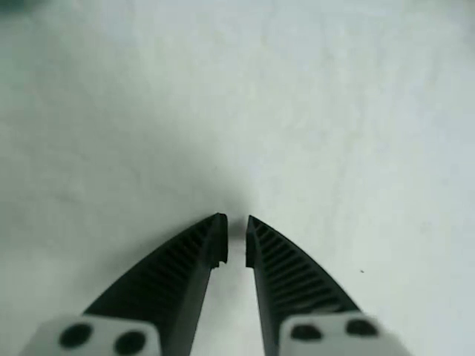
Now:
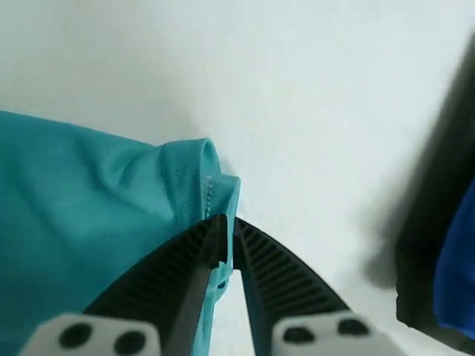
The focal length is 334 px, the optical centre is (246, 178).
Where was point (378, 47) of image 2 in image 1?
out of view
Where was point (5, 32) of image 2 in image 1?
out of view
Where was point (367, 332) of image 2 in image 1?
on the gripper
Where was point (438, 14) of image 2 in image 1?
out of view
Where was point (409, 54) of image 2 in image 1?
out of view
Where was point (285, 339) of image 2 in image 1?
on the gripper
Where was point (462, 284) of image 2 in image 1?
out of view
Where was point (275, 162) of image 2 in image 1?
out of view
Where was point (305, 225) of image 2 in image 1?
out of view
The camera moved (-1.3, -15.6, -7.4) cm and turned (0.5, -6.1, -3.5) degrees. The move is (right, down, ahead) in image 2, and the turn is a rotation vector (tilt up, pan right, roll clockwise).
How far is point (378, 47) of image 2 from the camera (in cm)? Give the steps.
Match in image 1: out of view, so can't triangulate
Estimated depth ~ 16.9 cm
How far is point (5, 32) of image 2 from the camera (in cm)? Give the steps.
Match in image 1: out of view, so can't triangulate
Estimated depth ~ 16.5 cm
